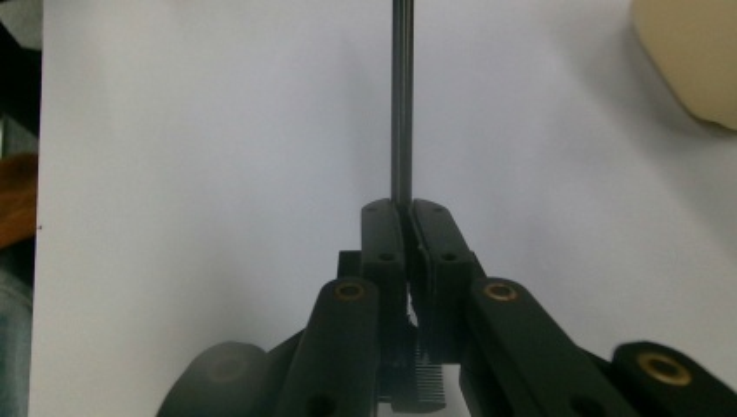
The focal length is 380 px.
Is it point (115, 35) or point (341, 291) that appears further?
point (115, 35)

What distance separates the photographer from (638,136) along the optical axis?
0.158m

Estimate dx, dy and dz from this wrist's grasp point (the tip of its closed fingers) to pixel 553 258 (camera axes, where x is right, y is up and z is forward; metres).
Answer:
(0.063, -0.013, 0.034)

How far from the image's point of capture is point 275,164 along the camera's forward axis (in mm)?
182

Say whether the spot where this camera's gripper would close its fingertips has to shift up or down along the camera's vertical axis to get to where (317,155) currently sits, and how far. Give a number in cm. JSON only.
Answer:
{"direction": "up", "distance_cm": 3.1}

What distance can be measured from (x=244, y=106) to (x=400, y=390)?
0.539 feet

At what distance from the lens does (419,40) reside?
19.5 cm

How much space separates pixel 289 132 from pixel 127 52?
128 millimetres

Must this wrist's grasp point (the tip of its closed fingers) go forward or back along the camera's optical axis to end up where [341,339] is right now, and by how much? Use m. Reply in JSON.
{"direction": "back", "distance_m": 0.055}

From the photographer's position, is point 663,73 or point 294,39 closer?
point 663,73

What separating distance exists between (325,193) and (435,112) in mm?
64

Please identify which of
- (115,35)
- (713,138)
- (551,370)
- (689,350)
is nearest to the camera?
(551,370)

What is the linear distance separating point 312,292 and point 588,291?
0.107 metres

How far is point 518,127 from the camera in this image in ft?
0.552

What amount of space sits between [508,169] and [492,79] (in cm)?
4.8

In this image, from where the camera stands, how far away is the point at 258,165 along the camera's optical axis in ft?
0.603

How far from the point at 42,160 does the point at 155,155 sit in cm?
7.0

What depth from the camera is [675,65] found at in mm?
153

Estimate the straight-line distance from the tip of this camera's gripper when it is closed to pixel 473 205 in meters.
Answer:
0.059

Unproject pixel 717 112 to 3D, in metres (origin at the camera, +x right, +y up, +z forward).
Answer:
(0.132, 0.036, 0.142)

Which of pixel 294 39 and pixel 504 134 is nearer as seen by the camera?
pixel 504 134

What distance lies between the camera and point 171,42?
0.738 feet

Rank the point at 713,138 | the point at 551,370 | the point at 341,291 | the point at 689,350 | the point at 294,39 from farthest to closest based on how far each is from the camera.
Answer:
the point at 294,39 > the point at 713,138 > the point at 689,350 > the point at 341,291 > the point at 551,370

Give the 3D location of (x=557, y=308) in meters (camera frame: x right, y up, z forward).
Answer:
(0.070, -0.038, 0.140)

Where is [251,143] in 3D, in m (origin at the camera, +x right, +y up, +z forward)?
(-0.058, 0.032, 0.189)

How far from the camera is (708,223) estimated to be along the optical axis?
0.464 ft

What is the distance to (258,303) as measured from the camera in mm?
159
